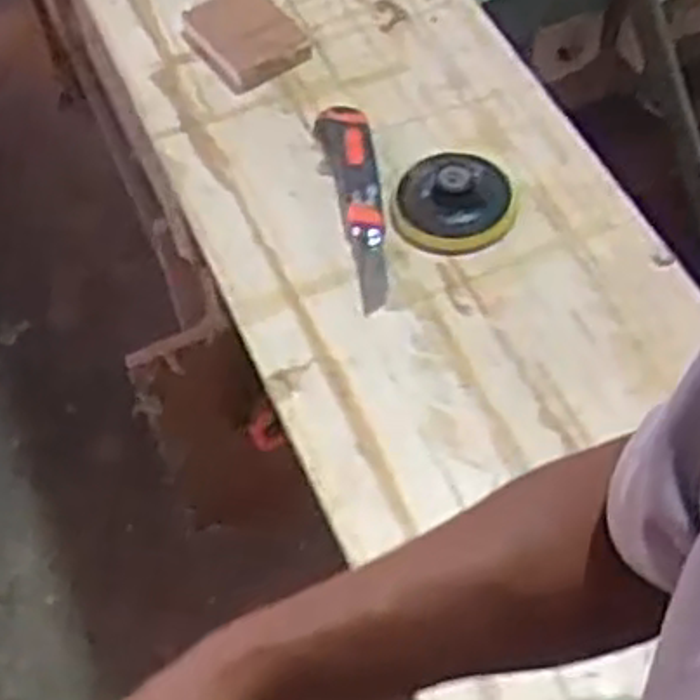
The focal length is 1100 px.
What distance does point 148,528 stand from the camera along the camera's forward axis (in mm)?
1715

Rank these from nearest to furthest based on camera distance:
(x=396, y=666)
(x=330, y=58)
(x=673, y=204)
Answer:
(x=396, y=666) < (x=330, y=58) < (x=673, y=204)

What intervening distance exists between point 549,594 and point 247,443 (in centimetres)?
100.3

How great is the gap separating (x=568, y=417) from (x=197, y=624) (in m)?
1.06

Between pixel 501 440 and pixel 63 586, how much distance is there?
108.4 centimetres

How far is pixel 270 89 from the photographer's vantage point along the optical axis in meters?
0.97

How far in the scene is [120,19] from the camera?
1048 millimetres

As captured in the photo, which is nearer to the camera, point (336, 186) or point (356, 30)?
point (336, 186)

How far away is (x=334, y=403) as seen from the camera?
777 millimetres

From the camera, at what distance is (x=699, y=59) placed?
4.191ft

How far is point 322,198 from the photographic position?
894 millimetres

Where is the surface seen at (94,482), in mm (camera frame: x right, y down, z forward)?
(-409, 211, 1725)

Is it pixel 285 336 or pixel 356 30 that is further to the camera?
pixel 356 30

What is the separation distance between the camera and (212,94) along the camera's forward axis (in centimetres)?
97.2

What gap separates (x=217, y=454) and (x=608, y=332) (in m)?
0.75

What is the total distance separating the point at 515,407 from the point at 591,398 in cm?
5.3

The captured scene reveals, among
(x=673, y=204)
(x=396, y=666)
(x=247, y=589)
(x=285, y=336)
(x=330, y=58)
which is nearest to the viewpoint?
(x=396, y=666)

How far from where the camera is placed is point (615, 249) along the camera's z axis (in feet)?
2.82

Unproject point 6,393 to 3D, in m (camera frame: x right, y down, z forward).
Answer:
(-0.580, 0.073, 1.820)

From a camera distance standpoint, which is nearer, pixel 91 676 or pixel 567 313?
pixel 567 313

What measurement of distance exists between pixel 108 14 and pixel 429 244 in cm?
42.5

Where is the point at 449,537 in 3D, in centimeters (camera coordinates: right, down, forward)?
(4.5, 8.6, 49.8)

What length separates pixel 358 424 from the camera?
2.499ft
